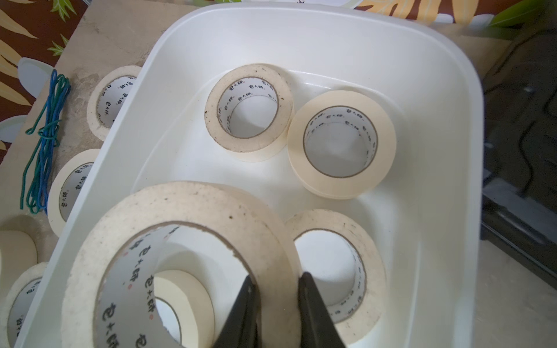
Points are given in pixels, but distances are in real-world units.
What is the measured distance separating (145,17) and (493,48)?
1.840ft

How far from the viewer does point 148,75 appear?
216 mm

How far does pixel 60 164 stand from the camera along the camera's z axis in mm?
322

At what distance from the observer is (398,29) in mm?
183

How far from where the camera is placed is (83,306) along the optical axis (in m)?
0.088

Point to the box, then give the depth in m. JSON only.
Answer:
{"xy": [300, 18], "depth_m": 0.207}

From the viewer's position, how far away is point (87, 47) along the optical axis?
1.233ft

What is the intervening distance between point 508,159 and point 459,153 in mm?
38

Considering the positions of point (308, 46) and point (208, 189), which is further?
point (308, 46)

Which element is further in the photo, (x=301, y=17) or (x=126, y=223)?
(x=301, y=17)

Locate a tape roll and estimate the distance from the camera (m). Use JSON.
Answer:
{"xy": [180, 205], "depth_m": 0.086}

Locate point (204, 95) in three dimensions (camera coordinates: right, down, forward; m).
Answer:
(-0.107, -0.107, 0.287)

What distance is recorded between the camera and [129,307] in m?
0.103

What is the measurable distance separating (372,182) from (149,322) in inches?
8.17

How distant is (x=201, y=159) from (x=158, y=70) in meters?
0.111

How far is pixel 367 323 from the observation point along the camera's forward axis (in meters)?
0.176

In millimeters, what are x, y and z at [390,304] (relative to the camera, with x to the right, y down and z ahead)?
(114, 122, 195)

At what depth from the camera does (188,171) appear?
0.277 m
